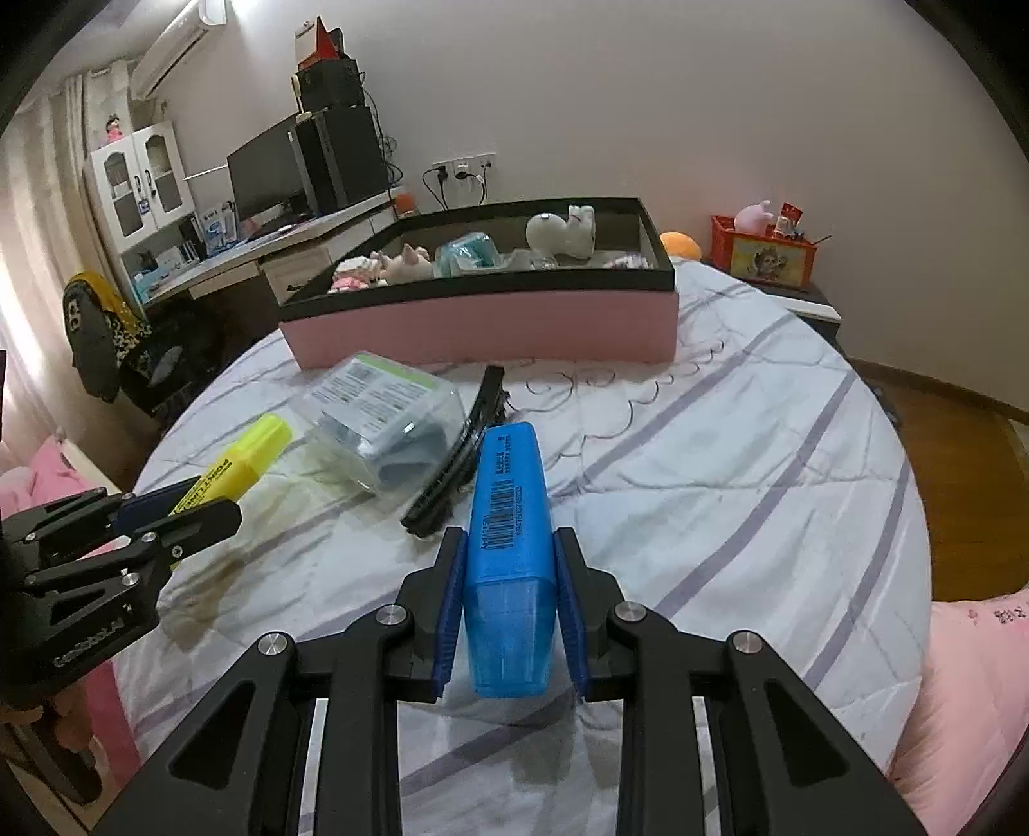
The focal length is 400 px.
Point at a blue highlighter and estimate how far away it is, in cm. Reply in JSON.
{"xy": [507, 547], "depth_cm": 10.3}
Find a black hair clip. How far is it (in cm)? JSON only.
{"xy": [451, 463], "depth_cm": 16.7}
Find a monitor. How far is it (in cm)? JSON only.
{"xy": [267, 169], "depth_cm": 111.5}
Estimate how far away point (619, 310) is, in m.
0.206
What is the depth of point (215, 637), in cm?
12.5
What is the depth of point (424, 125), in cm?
106.0
